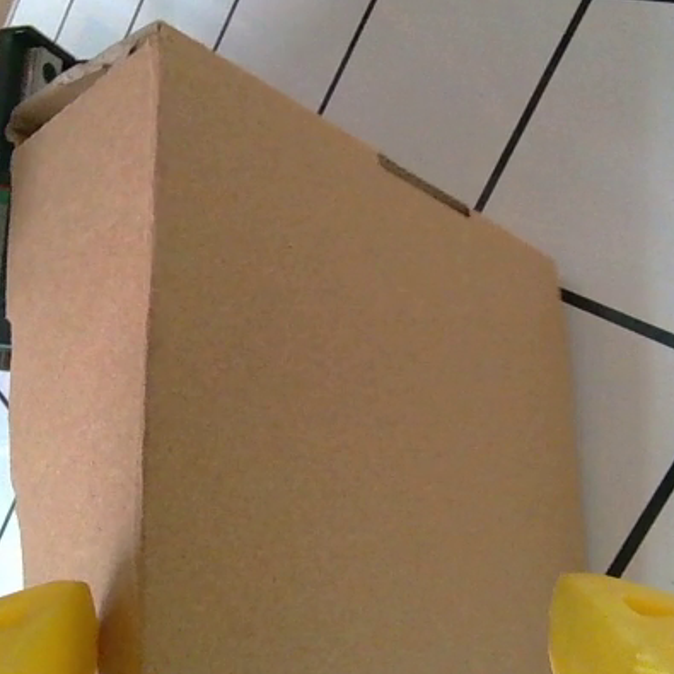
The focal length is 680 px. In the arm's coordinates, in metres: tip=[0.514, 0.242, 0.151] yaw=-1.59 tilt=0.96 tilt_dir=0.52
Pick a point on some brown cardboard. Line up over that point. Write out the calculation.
Brown cardboard: at (267, 589)
Spot straight below the gripper: (598, 593)
Offset right in the image ~ -0.012 m
Offset up in the image ~ 0.004 m
Image right, in the arm's axes = (cos(yaw), sin(yaw)) = (cos(-1.59), sin(-1.59)) = (-0.019, -1.000)
Image up, in the arm's axes = (-sin(yaw), cos(yaw)) = (1.000, -0.019)
Move = offset right * image right + offset up * image up = -0.012 * (-0.019, -1.000) + 0.004 * (1.000, -0.019) = (0.004, 0.012) m
Goal = tip + move = (0.514, 0.242) + (0.004, 0.012) = (0.518, 0.254) m
Length of the move = sqrt(0.004**2 + 0.012**2) = 0.013 m
Lined up to begin with (within 0.02 m)? 0.013 < 0.02, so yes
